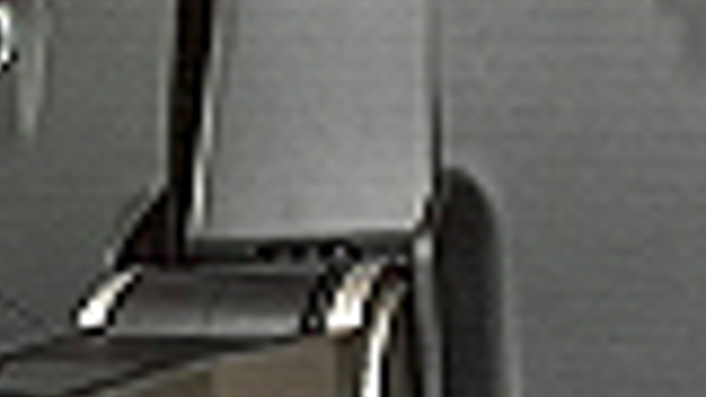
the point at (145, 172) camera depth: 54 cm
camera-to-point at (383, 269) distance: 38 cm
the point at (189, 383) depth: 26 cm
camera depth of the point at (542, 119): 41 cm
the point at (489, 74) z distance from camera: 43 cm
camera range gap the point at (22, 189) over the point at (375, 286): 21 cm
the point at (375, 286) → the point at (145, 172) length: 23 cm
